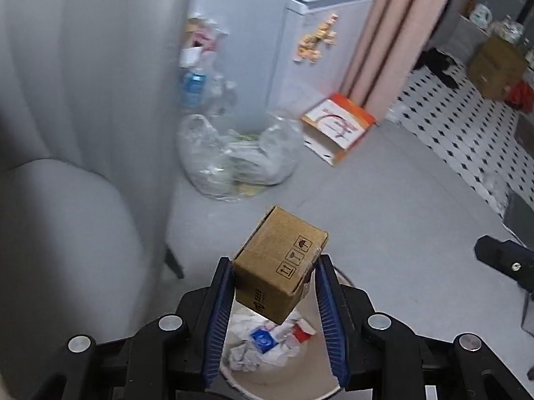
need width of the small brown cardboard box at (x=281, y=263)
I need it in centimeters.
About 2.9 cm, judging by the image.

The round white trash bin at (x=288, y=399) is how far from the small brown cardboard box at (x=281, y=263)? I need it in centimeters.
My estimate is 37.9 cm.

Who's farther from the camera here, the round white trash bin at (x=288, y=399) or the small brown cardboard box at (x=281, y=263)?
The round white trash bin, by depth.

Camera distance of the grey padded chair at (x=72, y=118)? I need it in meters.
Looks like 0.400 m.

